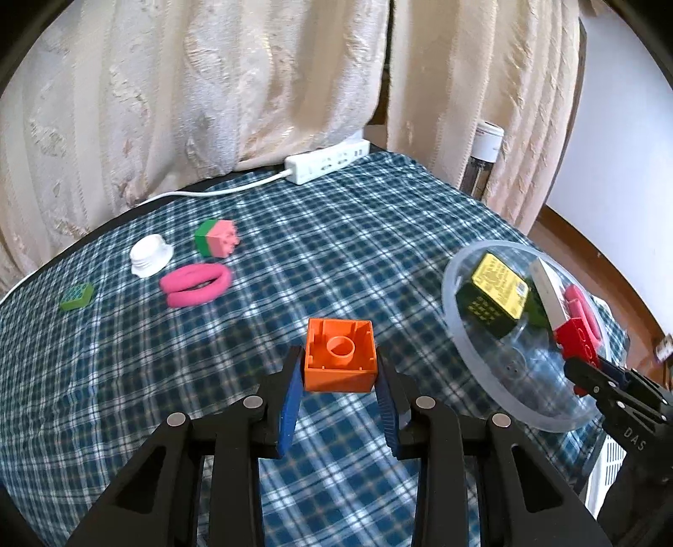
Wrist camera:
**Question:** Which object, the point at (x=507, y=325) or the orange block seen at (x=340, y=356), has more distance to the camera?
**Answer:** The point at (x=507, y=325).

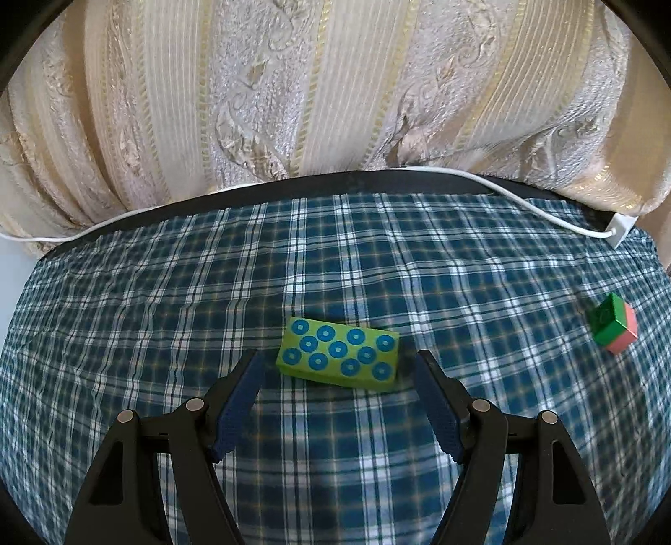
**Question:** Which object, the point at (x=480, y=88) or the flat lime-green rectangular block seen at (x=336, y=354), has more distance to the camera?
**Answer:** The point at (x=480, y=88).

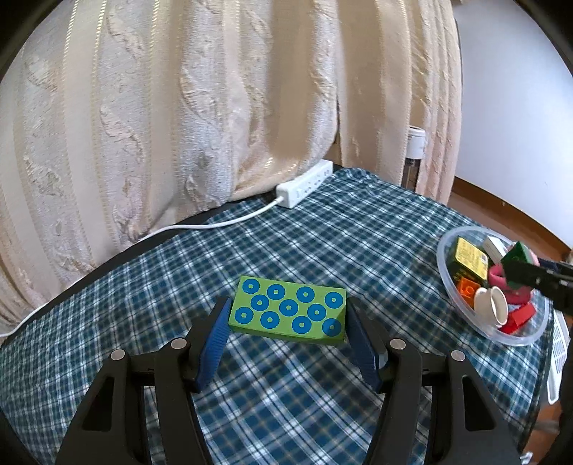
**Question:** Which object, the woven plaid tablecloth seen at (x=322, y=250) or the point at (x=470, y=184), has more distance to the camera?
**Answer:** The point at (x=470, y=184).

